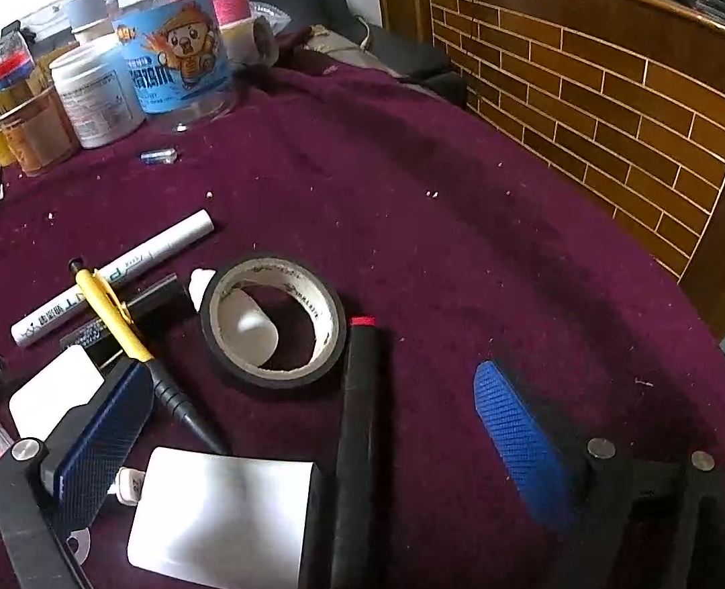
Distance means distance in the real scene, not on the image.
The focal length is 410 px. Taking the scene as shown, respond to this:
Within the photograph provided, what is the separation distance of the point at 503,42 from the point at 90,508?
1.020 metres

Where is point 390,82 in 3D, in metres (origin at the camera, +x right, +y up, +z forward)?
(0.028, 0.178, 0.319)

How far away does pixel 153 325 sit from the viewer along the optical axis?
18.3cm

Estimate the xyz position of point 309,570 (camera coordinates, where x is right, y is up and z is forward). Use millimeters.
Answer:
(-12, -80, 100)

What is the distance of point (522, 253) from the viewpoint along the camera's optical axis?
0.195 meters

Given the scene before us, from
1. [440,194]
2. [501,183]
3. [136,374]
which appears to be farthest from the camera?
[440,194]

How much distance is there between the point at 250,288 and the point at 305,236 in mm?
47

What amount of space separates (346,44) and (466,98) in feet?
2.221

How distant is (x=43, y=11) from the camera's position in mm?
896

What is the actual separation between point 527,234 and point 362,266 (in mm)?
85

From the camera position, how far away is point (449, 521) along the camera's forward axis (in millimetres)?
126

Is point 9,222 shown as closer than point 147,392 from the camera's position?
No

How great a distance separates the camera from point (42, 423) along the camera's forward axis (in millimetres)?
129

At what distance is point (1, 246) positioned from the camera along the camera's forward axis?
0.250 m

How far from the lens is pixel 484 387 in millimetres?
113

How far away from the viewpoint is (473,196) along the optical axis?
22.1cm

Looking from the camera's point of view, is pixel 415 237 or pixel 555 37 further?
pixel 555 37

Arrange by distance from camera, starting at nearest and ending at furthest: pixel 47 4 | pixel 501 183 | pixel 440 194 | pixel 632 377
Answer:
pixel 632 377 → pixel 501 183 → pixel 440 194 → pixel 47 4

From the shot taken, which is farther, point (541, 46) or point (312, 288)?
point (541, 46)

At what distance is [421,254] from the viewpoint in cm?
21.0

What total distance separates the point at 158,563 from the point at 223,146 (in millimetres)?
299

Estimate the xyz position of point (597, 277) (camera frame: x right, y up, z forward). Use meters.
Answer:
(0.110, 0.005, 0.172)

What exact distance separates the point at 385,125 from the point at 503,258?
0.130 metres
